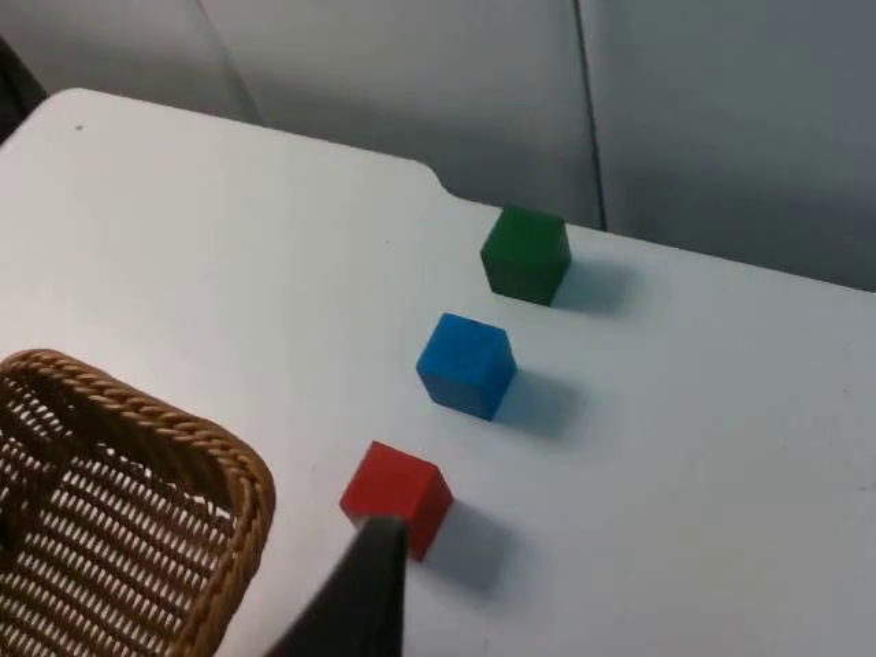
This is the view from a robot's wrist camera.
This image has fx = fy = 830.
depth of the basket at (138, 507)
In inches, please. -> Around 22.9 inches.
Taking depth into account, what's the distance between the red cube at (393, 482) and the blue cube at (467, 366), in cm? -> Around 9.4 centimetres.
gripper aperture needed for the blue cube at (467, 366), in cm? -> Around 6.8 centimetres.
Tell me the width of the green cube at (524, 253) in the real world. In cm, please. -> Around 7.1 centimetres.
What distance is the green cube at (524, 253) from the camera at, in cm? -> Around 61.2 centimetres.
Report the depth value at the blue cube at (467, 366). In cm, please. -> Around 56.2 centimetres.
